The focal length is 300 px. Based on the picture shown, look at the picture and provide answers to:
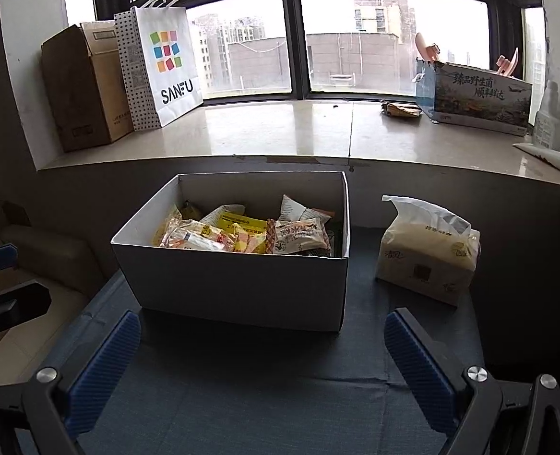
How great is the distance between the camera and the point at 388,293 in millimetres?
389

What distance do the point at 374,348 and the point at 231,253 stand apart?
0.203m

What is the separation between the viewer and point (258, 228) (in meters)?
0.416

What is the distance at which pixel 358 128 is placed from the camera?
0.605 m

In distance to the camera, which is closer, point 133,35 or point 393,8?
point 133,35

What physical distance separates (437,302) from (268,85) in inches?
36.02

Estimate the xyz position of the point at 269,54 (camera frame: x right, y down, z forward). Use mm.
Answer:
(-28, -610, 917)

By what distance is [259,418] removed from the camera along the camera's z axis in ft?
0.848

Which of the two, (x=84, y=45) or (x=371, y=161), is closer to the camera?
(x=371, y=161)

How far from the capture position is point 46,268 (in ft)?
2.642

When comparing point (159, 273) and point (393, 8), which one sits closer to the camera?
point (159, 273)

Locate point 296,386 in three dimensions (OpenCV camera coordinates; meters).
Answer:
(0.021, 0.173, 0.289)

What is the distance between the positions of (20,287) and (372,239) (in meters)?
0.487

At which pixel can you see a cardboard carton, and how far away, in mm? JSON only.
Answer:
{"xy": [87, 86], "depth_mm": 645}

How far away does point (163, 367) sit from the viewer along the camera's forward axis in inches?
12.28

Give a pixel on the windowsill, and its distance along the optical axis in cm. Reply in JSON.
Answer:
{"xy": [288, 134], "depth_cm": 60.1}

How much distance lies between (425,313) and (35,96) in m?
1.134

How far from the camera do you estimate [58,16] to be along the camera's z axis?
599mm

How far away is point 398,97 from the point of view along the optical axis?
875 millimetres

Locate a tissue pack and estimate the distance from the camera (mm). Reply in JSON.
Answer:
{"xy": [430, 262], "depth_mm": 343}

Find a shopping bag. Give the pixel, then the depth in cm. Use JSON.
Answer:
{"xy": [165, 63], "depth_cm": 78.6}
